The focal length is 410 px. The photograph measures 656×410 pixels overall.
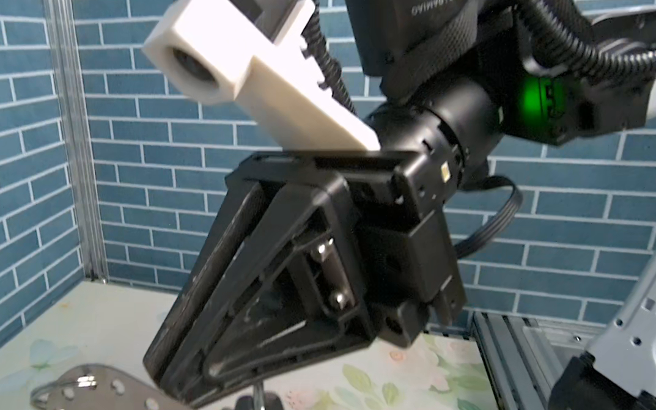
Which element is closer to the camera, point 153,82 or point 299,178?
point 299,178

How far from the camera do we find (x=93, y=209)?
2.523 feet

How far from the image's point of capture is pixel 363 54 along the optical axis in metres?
0.200

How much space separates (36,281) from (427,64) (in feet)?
2.529

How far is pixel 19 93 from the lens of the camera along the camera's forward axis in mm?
592

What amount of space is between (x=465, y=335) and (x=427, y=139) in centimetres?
64.8

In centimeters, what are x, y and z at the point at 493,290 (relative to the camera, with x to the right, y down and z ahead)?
(26.3, 13.0, 75.3)

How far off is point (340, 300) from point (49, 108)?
74.5 centimetres

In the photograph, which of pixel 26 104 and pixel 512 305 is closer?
pixel 26 104

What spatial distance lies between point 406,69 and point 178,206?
66.0 cm

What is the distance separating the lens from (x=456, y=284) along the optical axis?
16.1cm

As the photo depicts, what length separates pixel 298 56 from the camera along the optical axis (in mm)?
150

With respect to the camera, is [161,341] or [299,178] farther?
[299,178]

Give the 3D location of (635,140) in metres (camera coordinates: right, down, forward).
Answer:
(0.413, -0.086, 0.649)

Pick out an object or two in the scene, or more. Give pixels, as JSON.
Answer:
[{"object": "keyring", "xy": [85, 382]}, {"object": "small wire ring", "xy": [36, 399]}]

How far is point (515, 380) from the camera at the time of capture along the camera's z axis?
62.9 cm

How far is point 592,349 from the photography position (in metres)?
0.422

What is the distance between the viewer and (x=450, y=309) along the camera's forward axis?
16.0 cm
